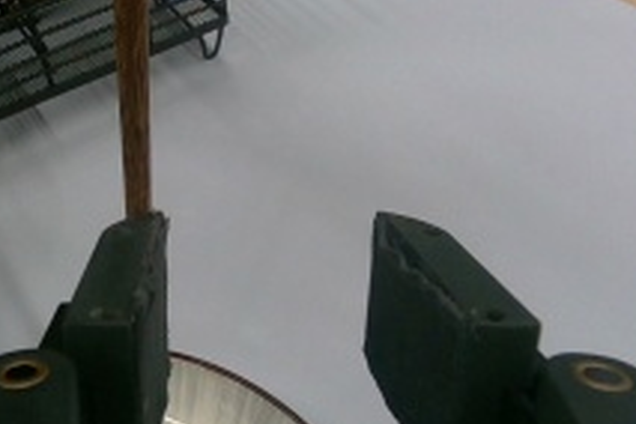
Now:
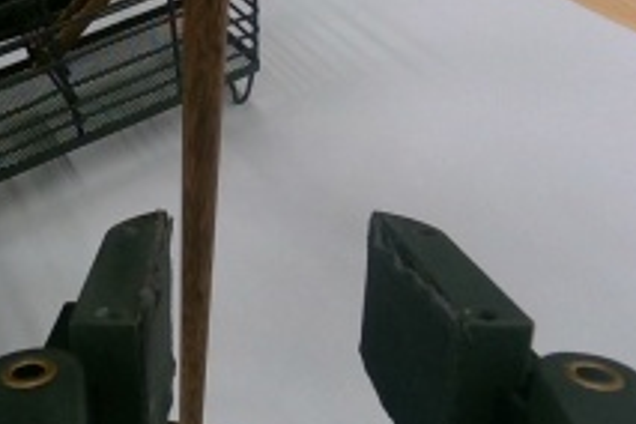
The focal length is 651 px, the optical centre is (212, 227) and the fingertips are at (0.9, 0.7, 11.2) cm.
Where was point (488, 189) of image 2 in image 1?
[455, 141]
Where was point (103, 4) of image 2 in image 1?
out of view
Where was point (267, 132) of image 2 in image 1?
[236, 86]
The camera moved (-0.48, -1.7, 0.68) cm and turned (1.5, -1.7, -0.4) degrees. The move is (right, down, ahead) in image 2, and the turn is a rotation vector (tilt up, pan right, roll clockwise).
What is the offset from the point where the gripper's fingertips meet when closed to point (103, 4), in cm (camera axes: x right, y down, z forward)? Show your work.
Same point in image 1: out of view, so can't triangulate
Depth ≈ 32.7 cm
Right of the camera = (x − centre x) × depth ÷ focal length = (103 − 212) × 32.7 ÷ 651 = -5.5 cm
Down from the camera = (y − centre y) × depth ÷ focal length = (4 − 227) × 32.7 ÷ 651 = -11.2 cm
From the fingertips = (right, down, depth) − fingertips = (-5.5, -11.2, 32.7) − (0.9, 0.7, 11.2) = (-6.4, -11.9, 21.5) cm
Between the fingers? no
